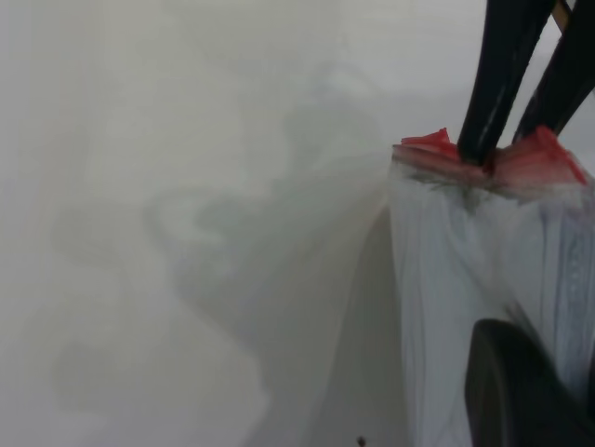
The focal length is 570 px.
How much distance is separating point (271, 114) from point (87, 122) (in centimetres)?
10.7

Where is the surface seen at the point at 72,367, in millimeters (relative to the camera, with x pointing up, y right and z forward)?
(-59, -99, 245)

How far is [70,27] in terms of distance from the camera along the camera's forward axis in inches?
13.84

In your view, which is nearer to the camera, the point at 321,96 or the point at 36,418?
the point at 36,418

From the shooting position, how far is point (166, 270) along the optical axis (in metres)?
0.282

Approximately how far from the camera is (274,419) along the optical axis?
0.845 feet

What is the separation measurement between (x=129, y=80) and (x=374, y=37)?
184 mm

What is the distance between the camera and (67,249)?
276 mm

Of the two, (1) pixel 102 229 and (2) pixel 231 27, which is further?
(2) pixel 231 27

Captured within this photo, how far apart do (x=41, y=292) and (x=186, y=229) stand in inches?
2.92

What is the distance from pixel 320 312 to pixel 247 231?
5.8 cm

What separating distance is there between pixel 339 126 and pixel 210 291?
5.74 inches

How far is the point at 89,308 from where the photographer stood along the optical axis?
0.860 feet

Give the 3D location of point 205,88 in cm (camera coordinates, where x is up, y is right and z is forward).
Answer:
(8.8, -6.1, 35.4)

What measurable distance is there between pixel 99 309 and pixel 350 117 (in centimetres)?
19.8

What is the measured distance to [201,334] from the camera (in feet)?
0.884

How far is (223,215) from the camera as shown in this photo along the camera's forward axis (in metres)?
0.308

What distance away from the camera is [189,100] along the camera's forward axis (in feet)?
1.134

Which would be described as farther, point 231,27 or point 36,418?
point 231,27

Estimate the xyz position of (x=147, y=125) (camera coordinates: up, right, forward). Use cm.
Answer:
(6.0, -9.0, 32.8)

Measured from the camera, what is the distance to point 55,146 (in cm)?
30.5
